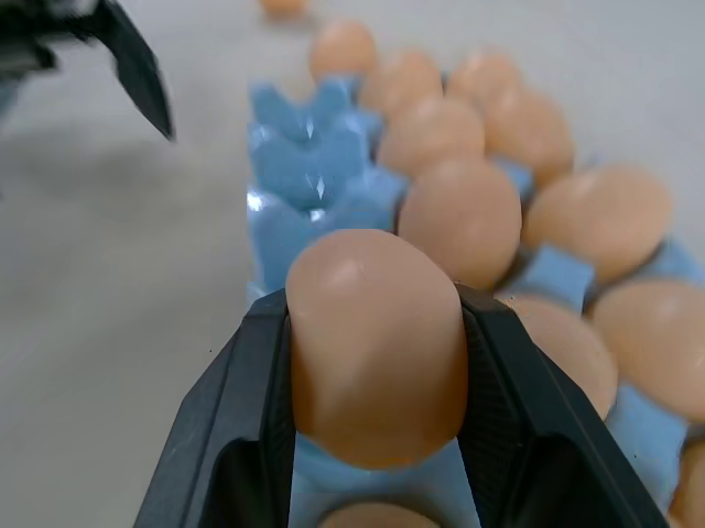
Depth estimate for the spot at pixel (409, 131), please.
7.5 inches
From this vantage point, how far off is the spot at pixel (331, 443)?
2.9 inches
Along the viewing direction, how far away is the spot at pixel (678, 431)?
4.9 inches
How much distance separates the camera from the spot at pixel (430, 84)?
9.1 inches
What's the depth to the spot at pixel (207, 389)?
2.5 inches
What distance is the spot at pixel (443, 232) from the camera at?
5.9 inches
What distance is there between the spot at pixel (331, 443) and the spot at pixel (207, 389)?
0.9 inches
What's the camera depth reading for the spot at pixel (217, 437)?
2.3 inches
